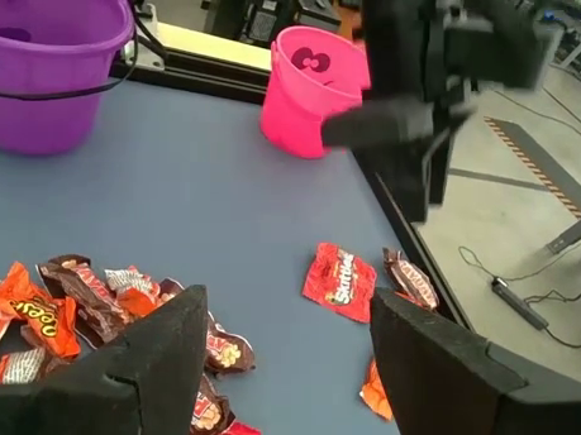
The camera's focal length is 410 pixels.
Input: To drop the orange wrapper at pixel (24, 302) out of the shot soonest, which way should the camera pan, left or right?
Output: right
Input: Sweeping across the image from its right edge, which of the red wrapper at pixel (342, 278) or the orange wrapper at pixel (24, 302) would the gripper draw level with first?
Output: the red wrapper
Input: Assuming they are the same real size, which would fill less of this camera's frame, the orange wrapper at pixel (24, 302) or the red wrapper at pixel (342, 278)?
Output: the red wrapper
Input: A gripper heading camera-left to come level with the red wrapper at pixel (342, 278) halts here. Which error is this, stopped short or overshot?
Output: overshot
